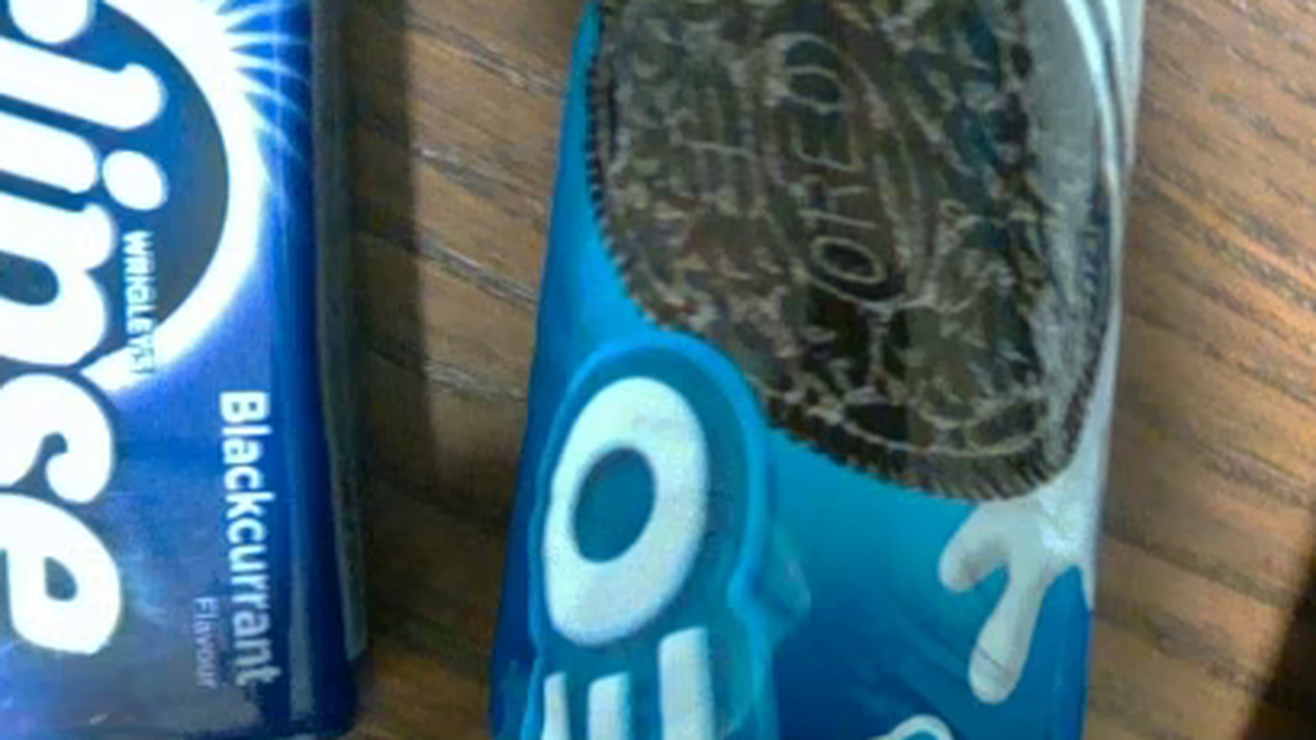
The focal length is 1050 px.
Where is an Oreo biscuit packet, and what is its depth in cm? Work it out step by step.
Pixel: (796, 629)
Edges: (525, 436), (1098, 486)
Span in pixels = sqrt((1098 - 525)**2 + (486 - 436)**2) = 575 px
Actual span ~ 3.9 cm
Distance = focal length * actual span / span in pixels = 1050 * 3.9 / 575 = 7.1 cm
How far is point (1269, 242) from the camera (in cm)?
11.9
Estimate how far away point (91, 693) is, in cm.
7.0
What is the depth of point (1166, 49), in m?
0.116
